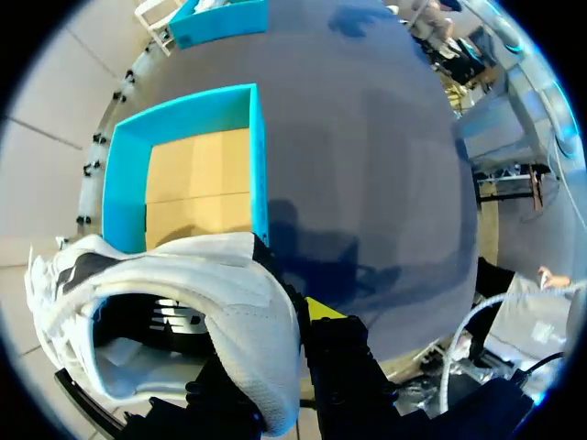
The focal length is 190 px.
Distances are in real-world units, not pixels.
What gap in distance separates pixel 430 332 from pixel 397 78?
0.77 meters

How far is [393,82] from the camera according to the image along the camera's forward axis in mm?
401

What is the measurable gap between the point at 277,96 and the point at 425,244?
1.645ft

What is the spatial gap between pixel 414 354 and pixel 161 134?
2102mm

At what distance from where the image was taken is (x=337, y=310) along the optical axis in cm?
38.0

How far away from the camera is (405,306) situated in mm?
390

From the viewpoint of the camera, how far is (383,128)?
0.39m

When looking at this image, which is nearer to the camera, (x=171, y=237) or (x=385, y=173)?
(x=171, y=237)

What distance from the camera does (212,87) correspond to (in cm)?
37.6

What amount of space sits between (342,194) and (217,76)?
1.472 feet

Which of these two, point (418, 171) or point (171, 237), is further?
point (418, 171)

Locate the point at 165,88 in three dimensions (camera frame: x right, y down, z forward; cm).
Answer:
(-36.9, -39.7, 36.9)

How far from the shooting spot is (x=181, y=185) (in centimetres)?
36.4

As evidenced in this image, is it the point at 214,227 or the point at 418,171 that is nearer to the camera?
the point at 214,227

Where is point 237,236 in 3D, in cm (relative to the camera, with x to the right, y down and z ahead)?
(-3.9, 0.8, 13.5)

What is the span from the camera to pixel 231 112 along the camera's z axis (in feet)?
0.99

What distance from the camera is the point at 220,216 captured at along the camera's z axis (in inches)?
14.49

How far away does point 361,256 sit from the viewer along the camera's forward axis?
0.39 meters

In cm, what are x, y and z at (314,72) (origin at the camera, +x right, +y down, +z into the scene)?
(5.7, -39.4, 38.9)

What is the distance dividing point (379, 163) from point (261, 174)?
0.27 metres

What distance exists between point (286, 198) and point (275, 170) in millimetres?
61
